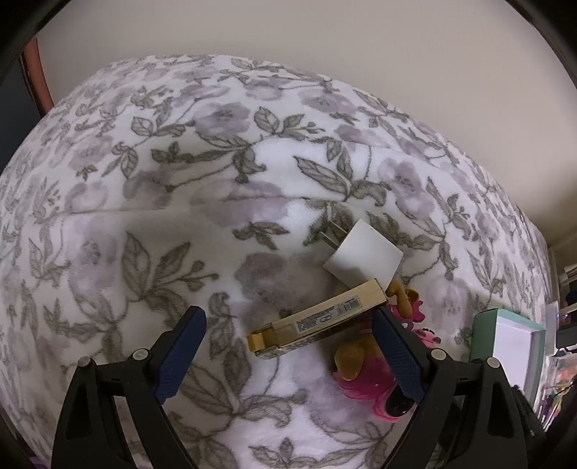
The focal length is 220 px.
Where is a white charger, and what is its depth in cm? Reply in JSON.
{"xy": [364, 258], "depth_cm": 13.7}
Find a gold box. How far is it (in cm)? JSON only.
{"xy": [317, 321], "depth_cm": 11.3}
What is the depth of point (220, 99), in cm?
21.3
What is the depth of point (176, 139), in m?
0.181
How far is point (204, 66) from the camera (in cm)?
25.0
